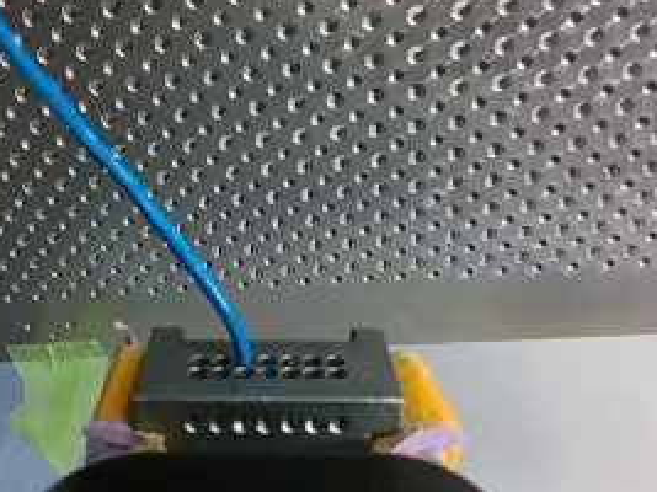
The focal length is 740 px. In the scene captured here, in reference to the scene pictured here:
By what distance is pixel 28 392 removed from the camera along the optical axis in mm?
543

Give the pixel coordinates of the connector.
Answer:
(269,392)

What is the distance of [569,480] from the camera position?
804mm

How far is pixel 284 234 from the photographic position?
443mm

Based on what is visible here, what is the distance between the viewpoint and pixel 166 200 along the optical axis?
16.69 inches

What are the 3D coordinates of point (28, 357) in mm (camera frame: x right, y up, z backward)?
(-221, -82, -527)

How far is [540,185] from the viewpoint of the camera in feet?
1.373

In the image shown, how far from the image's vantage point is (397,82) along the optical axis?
1.224 ft

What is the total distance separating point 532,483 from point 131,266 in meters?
0.537

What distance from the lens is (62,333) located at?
0.507 meters

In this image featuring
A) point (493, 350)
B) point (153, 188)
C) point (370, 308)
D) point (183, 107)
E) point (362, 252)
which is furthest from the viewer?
point (493, 350)

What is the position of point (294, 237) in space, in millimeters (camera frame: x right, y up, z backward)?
(-21, 5, -444)

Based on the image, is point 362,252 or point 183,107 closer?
point 183,107

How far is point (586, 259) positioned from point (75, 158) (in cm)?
30.3

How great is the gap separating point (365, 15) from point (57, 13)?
0.477ft

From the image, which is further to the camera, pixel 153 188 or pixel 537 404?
pixel 537 404

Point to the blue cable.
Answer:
(102, 158)

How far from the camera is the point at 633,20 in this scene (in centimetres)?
35.4

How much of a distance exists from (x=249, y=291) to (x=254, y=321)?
29mm
